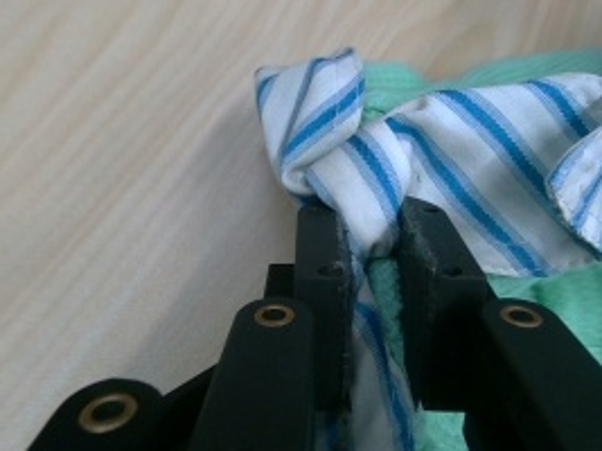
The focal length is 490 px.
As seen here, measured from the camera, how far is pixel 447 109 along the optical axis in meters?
0.110

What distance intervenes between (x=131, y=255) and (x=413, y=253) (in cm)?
9.4

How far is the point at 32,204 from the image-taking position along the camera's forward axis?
0.510ft

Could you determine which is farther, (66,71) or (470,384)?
(66,71)

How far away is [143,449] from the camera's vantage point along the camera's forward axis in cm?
5.4

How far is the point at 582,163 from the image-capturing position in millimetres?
101

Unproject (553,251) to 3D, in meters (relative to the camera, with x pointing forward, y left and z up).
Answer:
(0.115, -0.061, -0.006)

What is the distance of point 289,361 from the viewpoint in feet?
0.205

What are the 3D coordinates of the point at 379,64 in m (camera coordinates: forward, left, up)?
(0.174, -0.029, 0.059)

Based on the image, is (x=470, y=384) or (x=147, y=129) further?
(x=147, y=129)

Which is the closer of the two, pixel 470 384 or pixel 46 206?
pixel 470 384

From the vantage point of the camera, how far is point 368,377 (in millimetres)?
92

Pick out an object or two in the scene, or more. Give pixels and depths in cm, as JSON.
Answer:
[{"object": "striped cloth", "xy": [456, 152], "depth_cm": 11.2}]

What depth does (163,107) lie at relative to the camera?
0.553ft

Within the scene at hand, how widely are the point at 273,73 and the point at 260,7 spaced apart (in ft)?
0.208

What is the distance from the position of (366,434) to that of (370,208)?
44 mm

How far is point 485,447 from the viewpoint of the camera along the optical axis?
6.8 cm

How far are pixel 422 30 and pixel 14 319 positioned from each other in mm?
169
